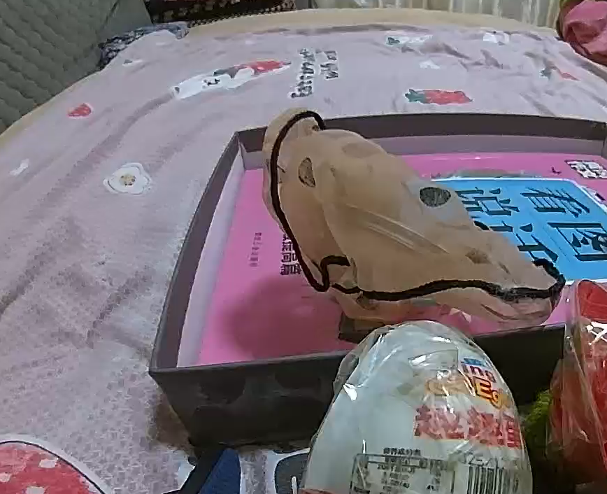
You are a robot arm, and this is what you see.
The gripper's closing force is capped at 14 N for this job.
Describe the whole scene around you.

A shallow box with dark grey sides sits on a pale pink sheet printed with strawberries and flowers. Inside it is a pink and blue printed item with Chinese characters, and a sheer beige cloth with black edging and dark spots rests on top. In front are a whitish plastic-wrapped package with a barcode and something red in clear wrapping.

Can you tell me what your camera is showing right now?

I see a shallow grey box on a printed pink sheet, with a beige, dark-spotted fabric item lying across it and some packaged items close to the camera.

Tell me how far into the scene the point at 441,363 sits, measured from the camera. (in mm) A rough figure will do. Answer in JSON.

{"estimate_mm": 81}

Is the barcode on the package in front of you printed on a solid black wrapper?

No, the package with the barcode has a clear and whitish wrapper, not a solid black one.

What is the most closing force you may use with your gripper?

I may use at most 14 N of closing force.

